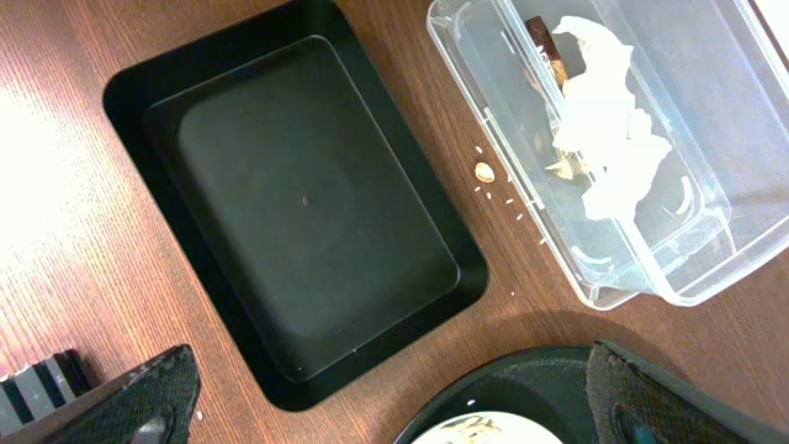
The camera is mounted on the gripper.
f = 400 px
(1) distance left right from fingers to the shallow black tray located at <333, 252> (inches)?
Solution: Maybe 2.0 inches to the left.
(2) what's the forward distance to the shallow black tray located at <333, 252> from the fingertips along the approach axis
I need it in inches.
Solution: 8.5 inches forward.
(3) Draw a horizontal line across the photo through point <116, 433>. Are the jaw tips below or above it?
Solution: In the photo, the jaw tips are above point <116, 433>.
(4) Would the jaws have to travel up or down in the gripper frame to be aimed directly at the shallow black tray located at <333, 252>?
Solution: You'd move down.
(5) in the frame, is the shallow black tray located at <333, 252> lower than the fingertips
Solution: No.
